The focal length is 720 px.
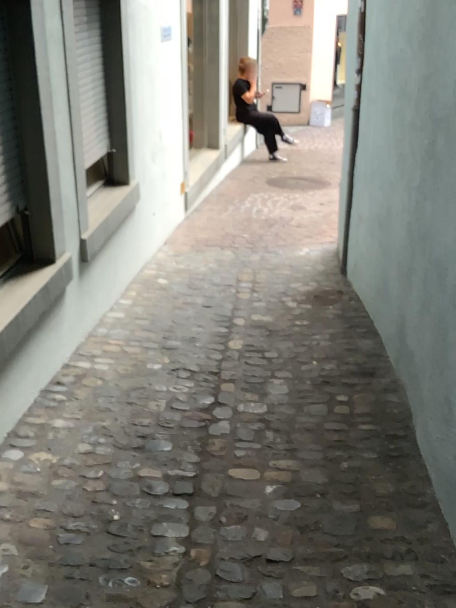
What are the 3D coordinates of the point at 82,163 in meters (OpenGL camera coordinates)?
(-0.76, 0.73, -3.69)

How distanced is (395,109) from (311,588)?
2.26 metres

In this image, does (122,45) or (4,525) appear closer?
(4,525)

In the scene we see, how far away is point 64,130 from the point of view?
3.32m

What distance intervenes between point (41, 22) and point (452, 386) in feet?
7.41

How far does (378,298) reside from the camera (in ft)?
13.1

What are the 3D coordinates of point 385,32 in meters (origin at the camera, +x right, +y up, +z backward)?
(0.80, 1.38, -3.66)

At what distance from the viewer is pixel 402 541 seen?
239cm

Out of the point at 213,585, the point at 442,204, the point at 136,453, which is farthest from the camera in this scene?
the point at 136,453

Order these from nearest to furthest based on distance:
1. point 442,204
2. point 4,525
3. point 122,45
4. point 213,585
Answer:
point 213,585
point 4,525
point 442,204
point 122,45

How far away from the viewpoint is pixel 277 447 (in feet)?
9.60

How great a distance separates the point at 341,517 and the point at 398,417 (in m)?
0.77

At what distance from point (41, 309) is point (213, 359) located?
929 mm

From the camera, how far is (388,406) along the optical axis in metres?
3.23

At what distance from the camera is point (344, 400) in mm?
3293

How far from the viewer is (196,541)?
7.83ft

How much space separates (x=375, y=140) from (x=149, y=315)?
163 cm

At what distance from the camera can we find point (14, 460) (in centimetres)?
277

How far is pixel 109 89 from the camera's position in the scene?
434 cm

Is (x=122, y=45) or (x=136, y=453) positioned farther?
(x=122, y=45)

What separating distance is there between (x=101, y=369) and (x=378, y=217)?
1715mm

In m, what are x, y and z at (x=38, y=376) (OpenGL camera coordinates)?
(-0.87, -0.33, -3.28)
